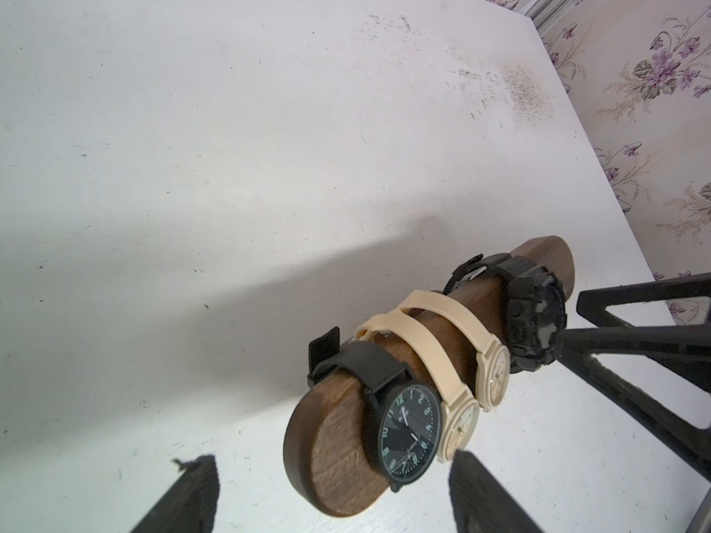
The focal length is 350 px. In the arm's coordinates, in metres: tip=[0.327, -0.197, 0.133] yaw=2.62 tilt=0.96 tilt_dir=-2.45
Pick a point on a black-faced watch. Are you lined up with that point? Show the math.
Black-faced watch: at (408, 429)
Spot straight below the gripper: (282, 459)
Error right in the picture ≈ 0.050 m
Error up in the picture ≈ 0.011 m
Picture right, in the arm's axes = (cos(yaw), sin(yaw)) = (cos(2.62), sin(2.62)) = (-0.867, 0.498)
Picture up, in the arm's axes = (-sin(yaw), cos(yaw)) = (-0.498, -0.867)
Move = error right × picture right + error up × picture up = 0.050 × (-0.867, 0.498) + 0.011 × (-0.498, -0.867) = (-0.049, 0.015) m
New position = tip + move = (0.327, -0.197) + (-0.049, 0.015) = (0.278, -0.182) m
Length of the move = √((-0.049)² + 0.015²) = 0.051 m
Lined up (within 0.02 m)? 0.051 ≥ 0.02, so no
